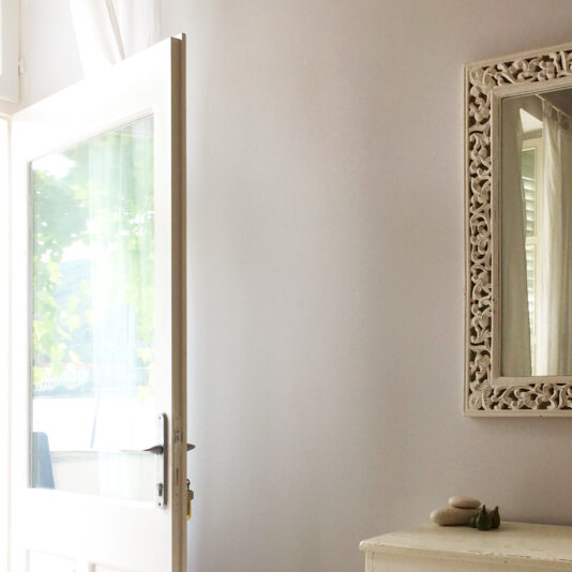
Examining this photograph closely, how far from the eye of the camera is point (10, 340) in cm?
291

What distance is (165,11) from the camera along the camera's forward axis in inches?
109

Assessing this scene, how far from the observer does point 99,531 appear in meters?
2.38

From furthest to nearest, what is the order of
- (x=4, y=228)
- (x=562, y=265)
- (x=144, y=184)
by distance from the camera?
1. (x=4, y=228)
2. (x=144, y=184)
3. (x=562, y=265)

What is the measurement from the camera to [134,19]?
271cm

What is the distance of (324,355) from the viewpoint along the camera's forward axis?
2370 millimetres

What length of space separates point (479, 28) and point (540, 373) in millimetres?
797

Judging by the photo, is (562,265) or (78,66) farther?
(78,66)

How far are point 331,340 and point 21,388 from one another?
3.22 feet

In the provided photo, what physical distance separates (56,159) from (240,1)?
677 millimetres

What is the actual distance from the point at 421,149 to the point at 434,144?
1.4 inches

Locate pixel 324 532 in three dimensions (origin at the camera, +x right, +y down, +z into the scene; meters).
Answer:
(0.09, 0.61, 2.33)

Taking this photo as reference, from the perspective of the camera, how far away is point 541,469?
6.51ft

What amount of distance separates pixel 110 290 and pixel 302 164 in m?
0.59

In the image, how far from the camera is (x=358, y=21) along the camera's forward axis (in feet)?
7.76

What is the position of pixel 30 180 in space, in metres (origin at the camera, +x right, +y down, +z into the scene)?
(-0.74, -0.31, 2.82)

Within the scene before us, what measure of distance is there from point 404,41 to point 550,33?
374 millimetres

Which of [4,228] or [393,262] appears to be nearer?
[393,262]

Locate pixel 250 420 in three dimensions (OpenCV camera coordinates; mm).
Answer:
(-94, 354, 2492)

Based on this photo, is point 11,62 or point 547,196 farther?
point 11,62

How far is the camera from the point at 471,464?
2090 mm

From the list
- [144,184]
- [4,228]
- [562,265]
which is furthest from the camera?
[4,228]

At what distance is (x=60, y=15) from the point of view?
2992mm
